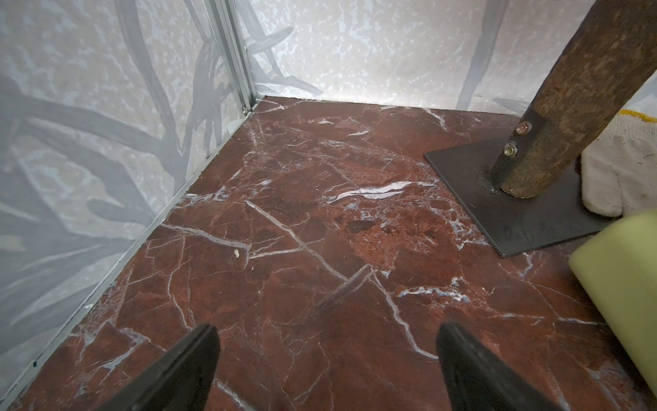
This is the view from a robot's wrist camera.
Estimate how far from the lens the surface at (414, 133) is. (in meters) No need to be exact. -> About 0.32 meters.
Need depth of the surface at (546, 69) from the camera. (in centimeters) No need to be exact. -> The depth is 33 centimeters.
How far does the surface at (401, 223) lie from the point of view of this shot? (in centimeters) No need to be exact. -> 23 centimeters or so.
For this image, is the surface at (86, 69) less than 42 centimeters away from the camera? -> yes
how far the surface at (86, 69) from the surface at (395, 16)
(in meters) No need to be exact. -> Estimated: 0.37 meters.
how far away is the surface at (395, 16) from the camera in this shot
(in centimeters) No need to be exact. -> 33 centimeters, roughly.
